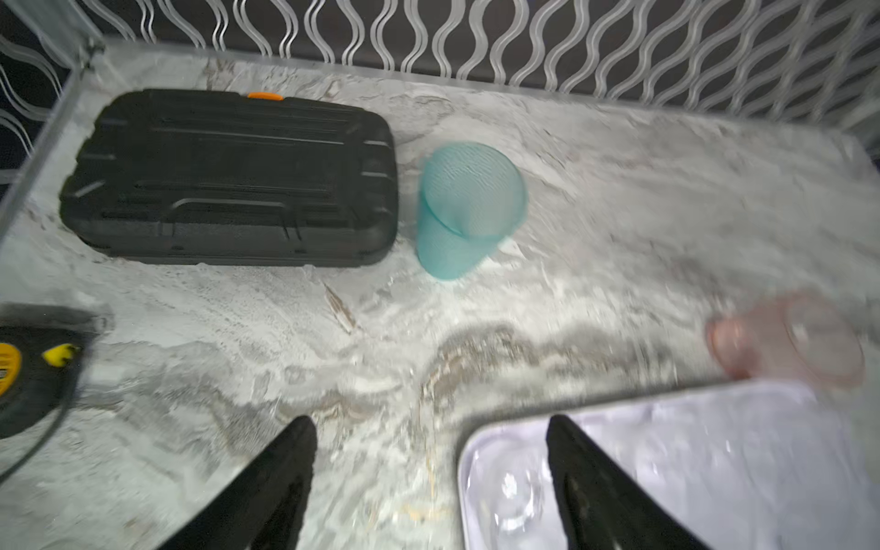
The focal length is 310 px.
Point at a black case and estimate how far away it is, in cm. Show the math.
Location: (227, 178)
Edges: (228, 264), (231, 92)
Apparent size = √((231 − 228)² + (264 − 92)²) = 172 px
True size ≈ 14.5 cm
Depth = focal length × true size ÷ apparent size = 310 × 14.5 ÷ 172 = 26.1 cm
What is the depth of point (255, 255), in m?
0.256
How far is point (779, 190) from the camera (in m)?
0.437
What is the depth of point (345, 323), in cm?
28.4
